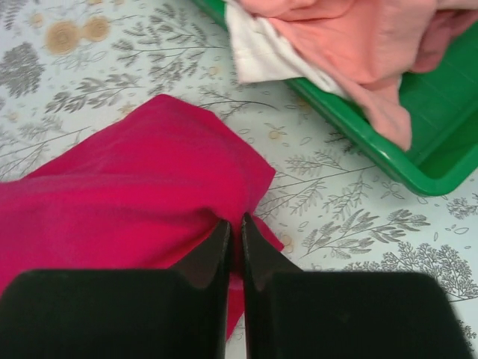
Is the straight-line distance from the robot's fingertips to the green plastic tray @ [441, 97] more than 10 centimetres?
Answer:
Yep
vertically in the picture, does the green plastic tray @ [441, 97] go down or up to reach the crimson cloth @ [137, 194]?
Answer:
down
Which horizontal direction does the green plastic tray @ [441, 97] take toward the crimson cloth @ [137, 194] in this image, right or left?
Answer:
left
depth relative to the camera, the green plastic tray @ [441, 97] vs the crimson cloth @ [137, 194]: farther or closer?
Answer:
farther
